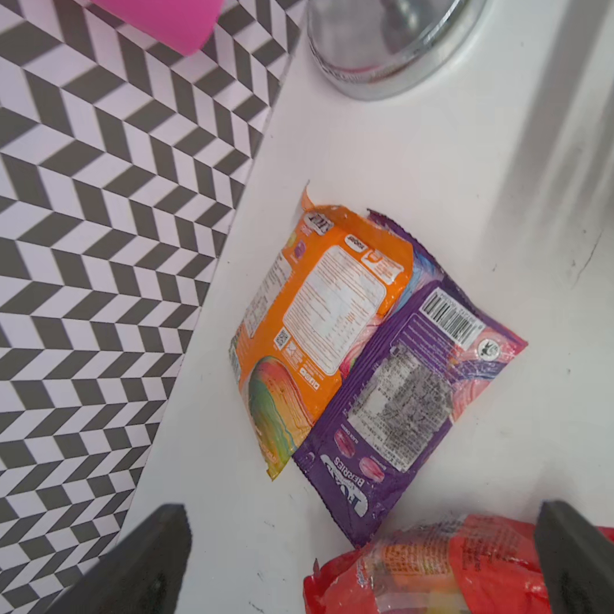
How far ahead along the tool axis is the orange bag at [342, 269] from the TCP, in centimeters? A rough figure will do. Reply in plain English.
Along where the gripper points, the separation between its tips and the orange bag at [342, 269] is 16cm.

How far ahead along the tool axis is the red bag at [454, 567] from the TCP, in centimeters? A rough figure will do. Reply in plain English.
Along where the gripper points, the separation between its tips and the red bag at [454, 567] is 4cm.

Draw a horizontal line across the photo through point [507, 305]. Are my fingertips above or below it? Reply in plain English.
The fingertips appear below point [507, 305] in the photo.

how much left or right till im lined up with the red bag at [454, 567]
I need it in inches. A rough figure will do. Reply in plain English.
Taken left-right from the claw, the red bag at [454, 567] is located 2in to the right.

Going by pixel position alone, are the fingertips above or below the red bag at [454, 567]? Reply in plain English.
The fingertips appear above the red bag at [454, 567] in the picture.

